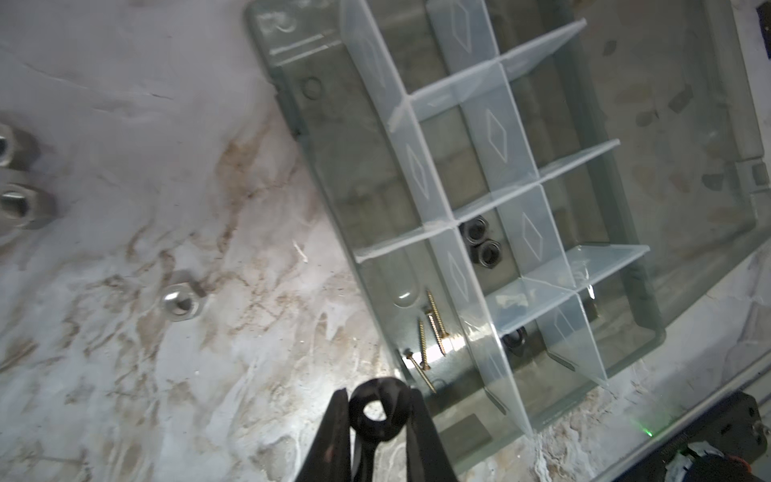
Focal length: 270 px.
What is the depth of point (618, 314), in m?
0.257
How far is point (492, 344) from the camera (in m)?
0.183
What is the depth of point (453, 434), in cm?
21.1
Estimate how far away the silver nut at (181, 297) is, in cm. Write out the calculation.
Actual span ≈ 2.4 cm
Opposite edges: (179, 283), (186, 319)
Apparent span = √((186 − 179)² + (319 − 283)²) = 37 px
Distance from the camera = focal length × actual span / apparent span = 270 × 2.4 / 37 = 17.5 cm
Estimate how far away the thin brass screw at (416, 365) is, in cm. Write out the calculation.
Actual span ≈ 4.4 cm
Opposite edges: (405, 350), (436, 392)
Apparent span = √((436 − 405)² + (392 − 350)²) = 52 px
Distance from the camera = focal length × actual span / apparent span = 270 × 4.4 / 52 = 22.8 cm
